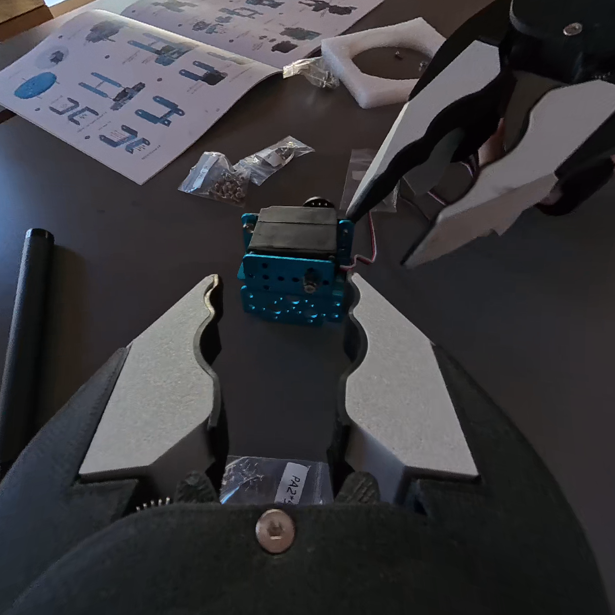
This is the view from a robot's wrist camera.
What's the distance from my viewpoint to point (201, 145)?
282 millimeters.
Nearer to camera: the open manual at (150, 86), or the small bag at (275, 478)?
The small bag.
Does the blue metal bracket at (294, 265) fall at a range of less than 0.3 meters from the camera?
Yes.
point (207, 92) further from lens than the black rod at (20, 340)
Yes.
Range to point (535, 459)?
67 millimeters.
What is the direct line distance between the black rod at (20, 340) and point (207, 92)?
271 millimeters.
